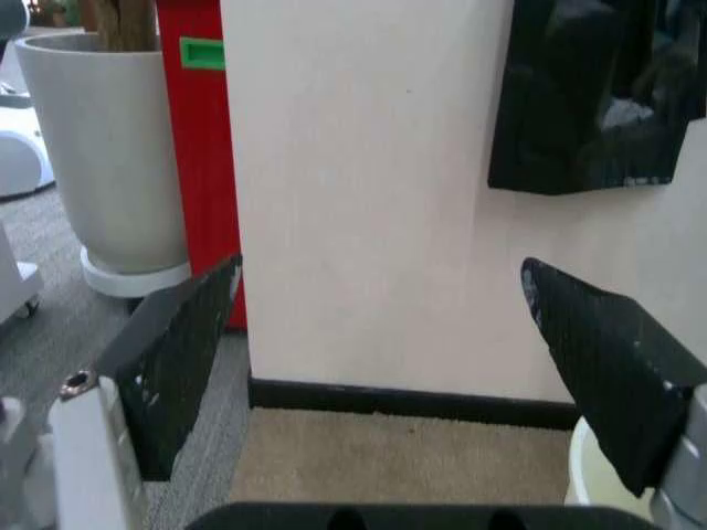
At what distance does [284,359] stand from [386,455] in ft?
0.798

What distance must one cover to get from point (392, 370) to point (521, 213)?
1.062 feet

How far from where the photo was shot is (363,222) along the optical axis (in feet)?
1.997

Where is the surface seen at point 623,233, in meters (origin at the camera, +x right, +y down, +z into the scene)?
(0.458, -0.040, 0.592)

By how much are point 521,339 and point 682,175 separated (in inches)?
12.21

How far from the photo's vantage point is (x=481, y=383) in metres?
0.719

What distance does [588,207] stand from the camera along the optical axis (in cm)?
58.0

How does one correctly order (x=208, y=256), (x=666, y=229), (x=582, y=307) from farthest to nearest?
(x=208, y=256) > (x=666, y=229) > (x=582, y=307)

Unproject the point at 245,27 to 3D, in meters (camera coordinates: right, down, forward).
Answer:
(-0.148, -0.256, 0.511)

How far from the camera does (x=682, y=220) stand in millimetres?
578

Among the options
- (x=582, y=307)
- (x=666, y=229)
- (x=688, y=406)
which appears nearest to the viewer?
(x=688, y=406)

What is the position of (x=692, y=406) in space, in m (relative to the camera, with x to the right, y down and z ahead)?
(0.069, 0.021, 0.071)

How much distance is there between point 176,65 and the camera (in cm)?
66.7

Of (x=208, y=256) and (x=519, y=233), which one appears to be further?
(x=208, y=256)

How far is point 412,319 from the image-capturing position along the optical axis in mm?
673

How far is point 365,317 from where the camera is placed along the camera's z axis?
676 millimetres

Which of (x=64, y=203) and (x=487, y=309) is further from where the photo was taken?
(x=64, y=203)

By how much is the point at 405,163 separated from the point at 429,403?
38.1 centimetres

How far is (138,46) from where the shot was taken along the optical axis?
0.824 m

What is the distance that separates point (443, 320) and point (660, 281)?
1.227 feet

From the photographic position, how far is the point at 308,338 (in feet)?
2.294

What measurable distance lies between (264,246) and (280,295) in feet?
0.254

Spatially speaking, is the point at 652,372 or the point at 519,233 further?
the point at 519,233
